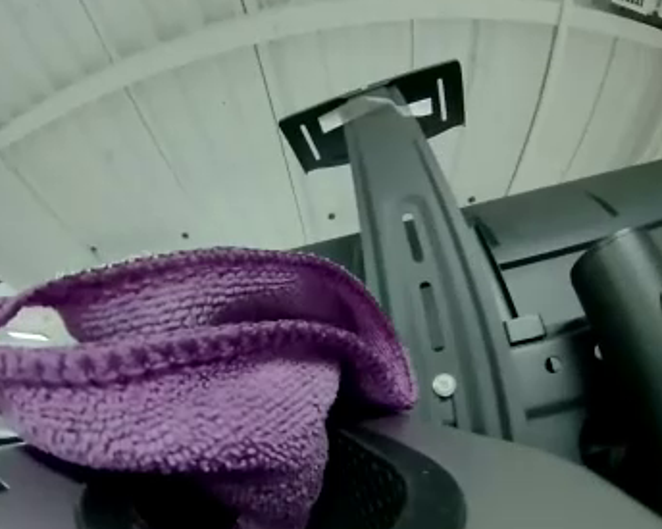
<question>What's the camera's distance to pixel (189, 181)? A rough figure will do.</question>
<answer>approx. 169 cm</answer>
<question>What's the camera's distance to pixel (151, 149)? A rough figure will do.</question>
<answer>approx. 145 cm</answer>
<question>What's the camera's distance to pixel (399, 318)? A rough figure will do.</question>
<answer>approx. 18 cm</answer>
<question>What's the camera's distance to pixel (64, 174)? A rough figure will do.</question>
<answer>approx. 145 cm</answer>
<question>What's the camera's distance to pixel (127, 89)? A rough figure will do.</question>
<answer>approx. 113 cm</answer>
